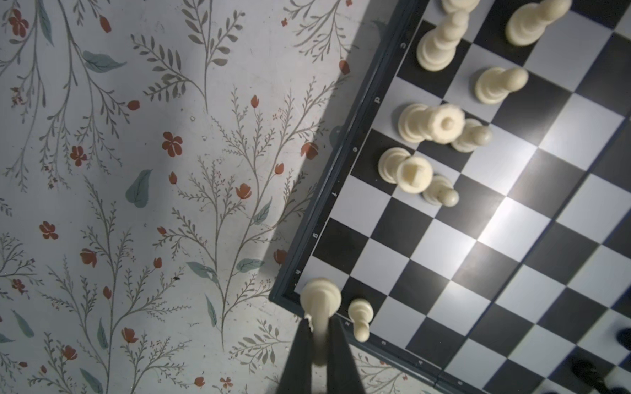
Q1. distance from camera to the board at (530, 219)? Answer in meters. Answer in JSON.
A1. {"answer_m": 0.131}

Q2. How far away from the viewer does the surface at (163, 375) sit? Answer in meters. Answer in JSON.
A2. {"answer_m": 0.225}

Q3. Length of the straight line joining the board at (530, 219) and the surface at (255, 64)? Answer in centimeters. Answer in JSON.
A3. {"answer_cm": 18.4}

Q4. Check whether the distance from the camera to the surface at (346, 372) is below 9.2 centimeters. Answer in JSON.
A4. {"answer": true}

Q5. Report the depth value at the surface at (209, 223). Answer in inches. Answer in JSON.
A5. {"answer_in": 7.2}

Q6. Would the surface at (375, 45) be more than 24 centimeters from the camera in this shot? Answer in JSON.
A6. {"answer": false}

